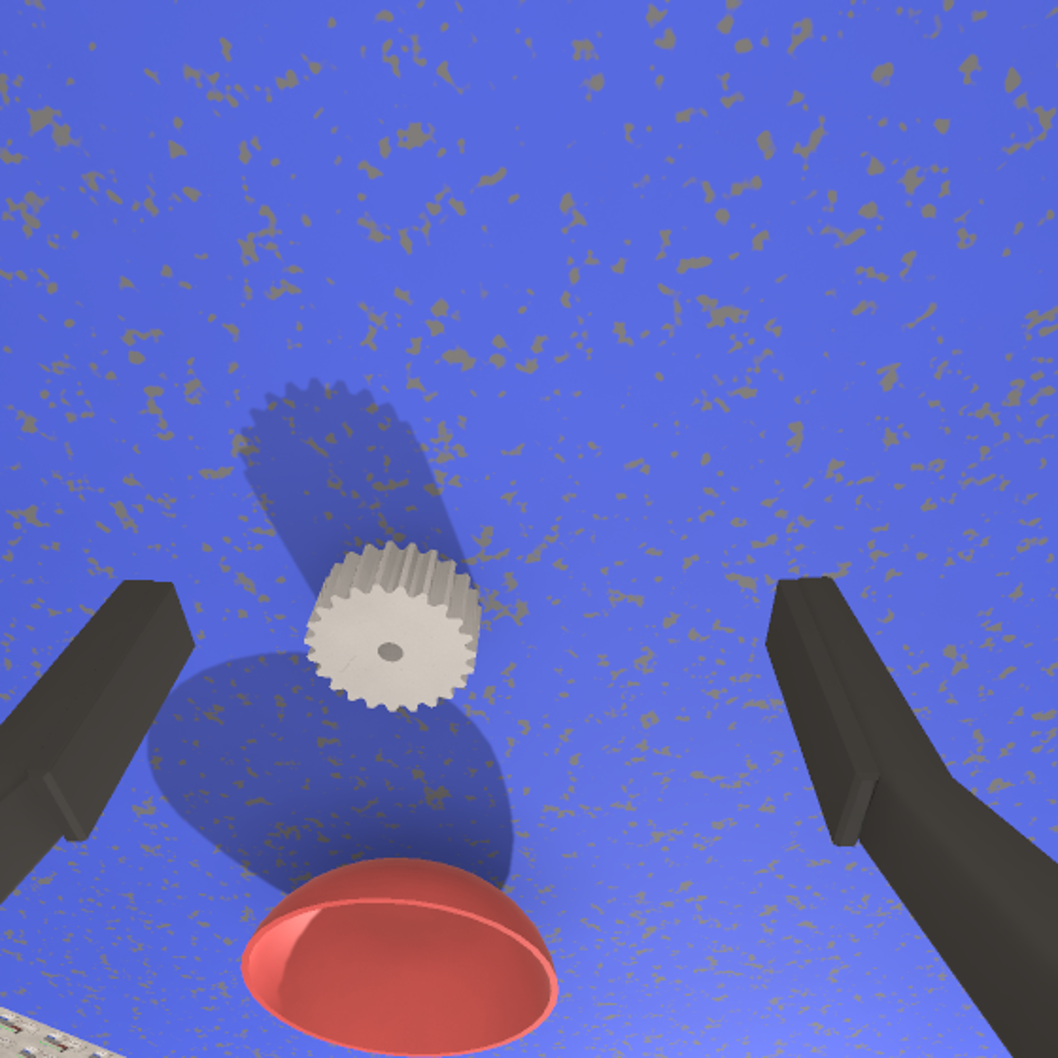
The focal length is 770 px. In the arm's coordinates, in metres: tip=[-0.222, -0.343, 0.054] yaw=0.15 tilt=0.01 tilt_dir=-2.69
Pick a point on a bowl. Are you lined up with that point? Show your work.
Bowl: pixel (401, 960)
Spot straight below the gripper: (515, 309)
Error right in the picture ≈ -0.066 m
Error up in the picture ≈ -0.310 m
Picture right, in the arm's axes = (cos(yaw), sin(yaw)) = (cos(0.15), sin(0.15)) = (0.989, 0.149)
Picture up, in the arm's axes = (-sin(yaw), cos(yaw)) = (-0.149, 0.989)
Move = error right · picture right + error up · picture up = -0.066 · (0.989, 0.149) + (-0.310) · (-0.149, 0.989) = (-0.019, -0.316) m
Target = tip + move = (-0.222, -0.343) + (-0.019, -0.316) = (-0.241, -0.659) m
Distance to move = √((-0.019)² + (-0.316)²) = 0.317 m
Lined up (within 0.02 m)? 0.317 ≥ 0.02, so no
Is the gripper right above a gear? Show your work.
Gear: pixel (403, 614)
Spot straight below the gripper: (515, 309)
Error right in the picture ≈ -0.036 m
Error up in the picture ≈ -0.083 m
Picture right, in the arm's axes = (cos(yaw), sin(yaw)) = (cos(0.15), sin(0.15)) = (0.989, 0.149)
Picture up, in the arm's axes = (-sin(yaw), cos(yaw)) = (-0.149, 0.989)
Move = error right · picture right + error up · picture up = -0.036 · (0.989, 0.149) + (-0.083) · (-0.149, 0.989) = (-0.023, -0.087) m
Target = tip + move = (-0.222, -0.343) + (-0.023, -0.087) = (-0.245, -0.430) m
Distance to move = √((-0.023)² + (-0.087)²) = 0.090 m
Lined up (within 0.02 m)? 0.090 ≥ 0.02, so no
